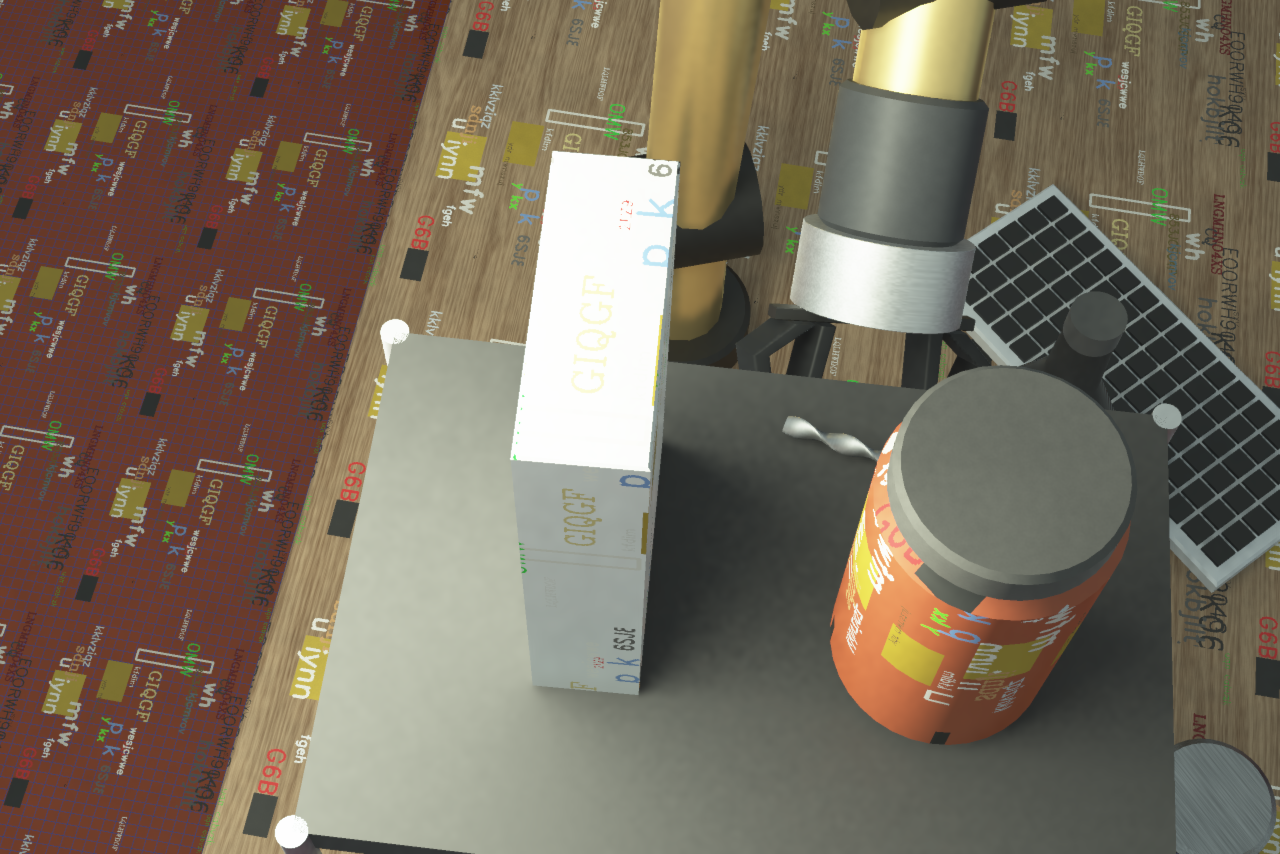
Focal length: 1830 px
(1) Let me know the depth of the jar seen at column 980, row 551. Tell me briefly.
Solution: Around 48.6 centimetres.
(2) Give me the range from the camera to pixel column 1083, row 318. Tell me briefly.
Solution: Depth: 95.6 centimetres.
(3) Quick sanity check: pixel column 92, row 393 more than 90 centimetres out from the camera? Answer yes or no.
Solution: Yes
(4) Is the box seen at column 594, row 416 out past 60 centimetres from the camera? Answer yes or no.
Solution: No
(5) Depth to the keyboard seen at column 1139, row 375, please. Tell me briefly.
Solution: Roughly 126.8 centimetres from the viewpoint.
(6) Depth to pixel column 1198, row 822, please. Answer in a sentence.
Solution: The depth is 102.8 centimetres.
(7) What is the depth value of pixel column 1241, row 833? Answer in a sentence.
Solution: It's about 102.5 centimetres away.
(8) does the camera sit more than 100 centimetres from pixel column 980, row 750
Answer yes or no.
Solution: No
